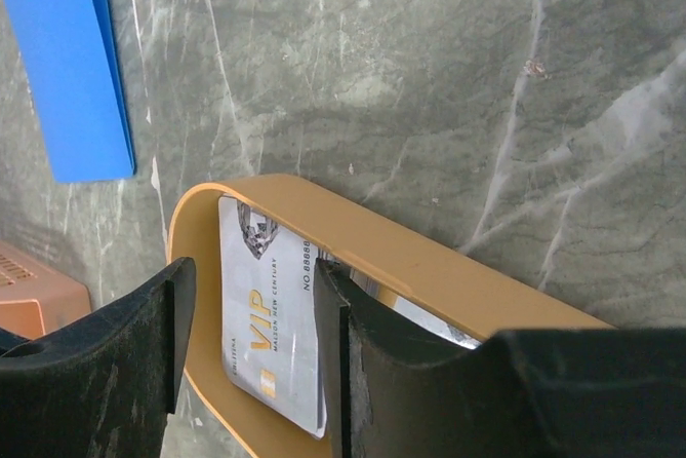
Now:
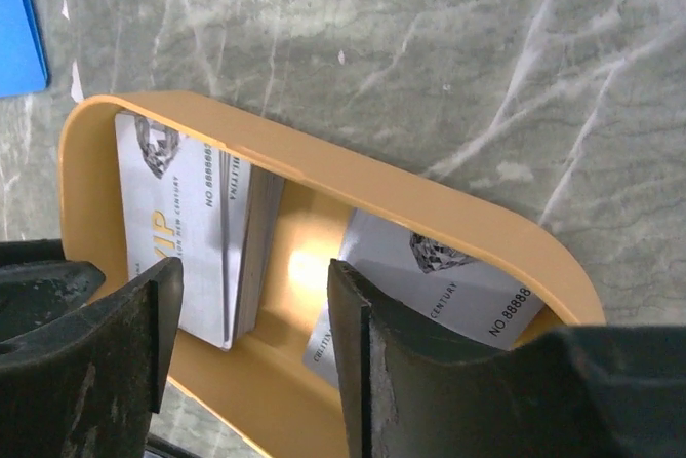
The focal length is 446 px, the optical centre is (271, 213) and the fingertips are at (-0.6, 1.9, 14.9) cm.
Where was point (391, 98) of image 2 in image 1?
[391, 205]
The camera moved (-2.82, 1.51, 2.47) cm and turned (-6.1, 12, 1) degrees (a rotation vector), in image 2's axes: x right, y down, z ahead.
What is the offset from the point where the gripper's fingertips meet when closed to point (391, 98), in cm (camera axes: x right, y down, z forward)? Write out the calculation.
In image 1: (391, 205)
Lens distortion: small
With the camera's turn undone = (391, 205) rotated by (6.1, -12, -1) degrees = (295, 157)
Disparity in x = 295 - 391 = -96 px
Pixels from centre = 295 - 271 = 24 px
Depth = (focal length * move right - pixels from centre * move ahead) / disparity = (446 * (-2.82) - 24 * 2.47) / (-96) = (-1257.72 - 59.28) / (-96) = -1317 / (-96) = 13.7 cm
Right of the camera = (x - centre x) * depth / focal length = (391 - 271) * 13.7 / 446 = 3.7 cm
Down from the camera = (y - centre y) * depth / focal length = (98 - 213) * 13.7 / 446 = -3.5 cm
From the fingertips = (right, down, depth) - fingertips = (3.7, -3.5, 13.7) - (-0.6, 1.9, 14.9) = (4.3, -5.4, -1.2) cm
Between the fingers? no
